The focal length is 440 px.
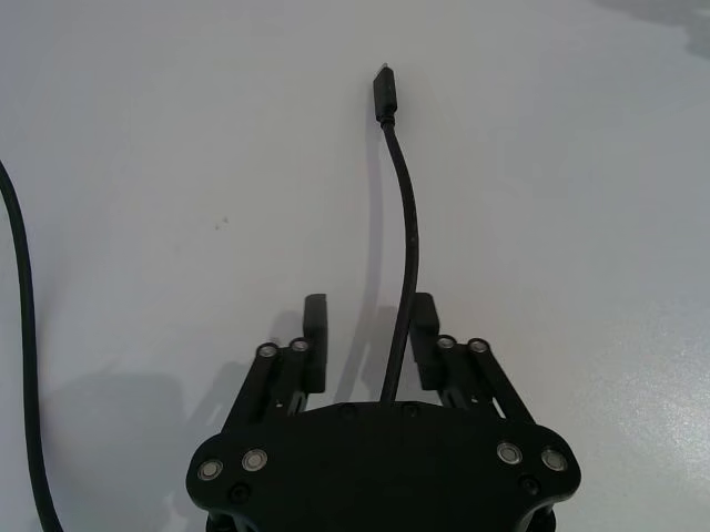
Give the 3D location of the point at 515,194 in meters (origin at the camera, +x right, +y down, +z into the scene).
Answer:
(0.075, -0.034, 0.201)

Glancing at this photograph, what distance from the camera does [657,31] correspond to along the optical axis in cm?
21.4

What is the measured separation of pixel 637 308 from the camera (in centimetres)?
19.1

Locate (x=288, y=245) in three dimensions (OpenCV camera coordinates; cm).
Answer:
(-2.9, -1.0, 19.5)

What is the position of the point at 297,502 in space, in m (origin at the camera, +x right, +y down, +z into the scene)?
(-0.012, 0.050, 0.092)

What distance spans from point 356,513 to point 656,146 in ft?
0.703

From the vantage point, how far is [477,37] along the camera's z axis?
8.43 inches

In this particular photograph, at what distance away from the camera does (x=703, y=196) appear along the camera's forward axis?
0.662 ft

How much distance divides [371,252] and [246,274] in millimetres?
56

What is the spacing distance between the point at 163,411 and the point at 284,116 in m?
0.142

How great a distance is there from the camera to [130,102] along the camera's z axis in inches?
8.31

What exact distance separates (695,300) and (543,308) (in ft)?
0.228

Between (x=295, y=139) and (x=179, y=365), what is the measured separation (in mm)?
114

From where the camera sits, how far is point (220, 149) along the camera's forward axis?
0.205m

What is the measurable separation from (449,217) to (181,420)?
0.472 ft

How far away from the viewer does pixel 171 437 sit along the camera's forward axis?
177 millimetres

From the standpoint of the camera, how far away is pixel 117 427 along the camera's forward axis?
0.178m

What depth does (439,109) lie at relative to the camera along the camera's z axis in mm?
208
